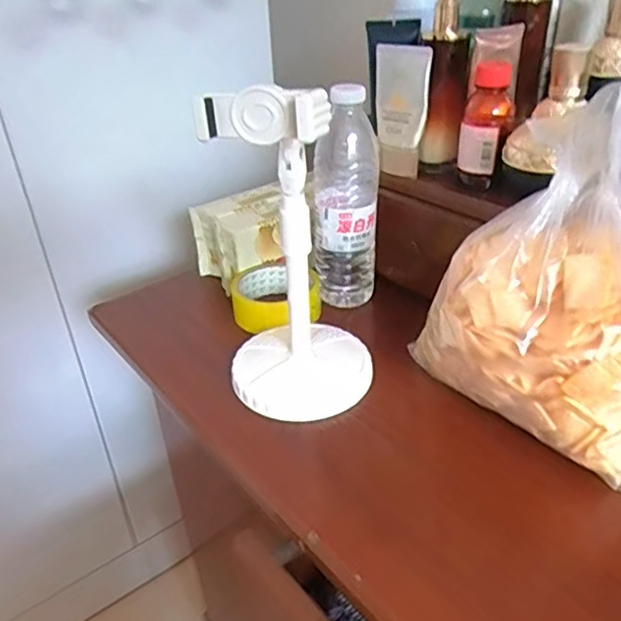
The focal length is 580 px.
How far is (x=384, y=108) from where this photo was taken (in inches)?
22.00

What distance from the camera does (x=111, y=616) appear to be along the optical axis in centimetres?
107.1

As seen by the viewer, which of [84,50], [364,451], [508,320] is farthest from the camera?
[84,50]

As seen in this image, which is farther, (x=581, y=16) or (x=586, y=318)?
(x=581, y=16)

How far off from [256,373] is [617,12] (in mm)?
442

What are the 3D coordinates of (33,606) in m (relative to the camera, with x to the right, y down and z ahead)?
(-0.462, 0.494, 0.967)

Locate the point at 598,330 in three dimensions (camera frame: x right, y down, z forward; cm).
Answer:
(18.0, 1.3, 36.2)

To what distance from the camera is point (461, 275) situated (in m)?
0.415

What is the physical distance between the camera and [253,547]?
0.436m

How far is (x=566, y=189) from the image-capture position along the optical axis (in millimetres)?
372

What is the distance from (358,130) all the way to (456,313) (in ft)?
0.692

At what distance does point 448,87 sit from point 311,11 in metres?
0.402

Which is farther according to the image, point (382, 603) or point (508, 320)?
point (508, 320)

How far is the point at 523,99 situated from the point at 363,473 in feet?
1.294

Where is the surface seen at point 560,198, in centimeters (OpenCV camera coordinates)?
(16.1, -7.2, 37.3)

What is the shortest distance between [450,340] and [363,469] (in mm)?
119

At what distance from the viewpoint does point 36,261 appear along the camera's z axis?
1.249 meters

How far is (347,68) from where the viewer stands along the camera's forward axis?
91.3 cm

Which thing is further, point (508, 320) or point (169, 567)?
point (169, 567)

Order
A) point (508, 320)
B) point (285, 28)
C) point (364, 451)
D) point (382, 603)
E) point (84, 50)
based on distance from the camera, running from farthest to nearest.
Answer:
point (285, 28), point (84, 50), point (364, 451), point (508, 320), point (382, 603)

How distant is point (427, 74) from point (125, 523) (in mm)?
901

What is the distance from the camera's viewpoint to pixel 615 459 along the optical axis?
1.282 feet

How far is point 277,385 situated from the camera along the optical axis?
496 millimetres
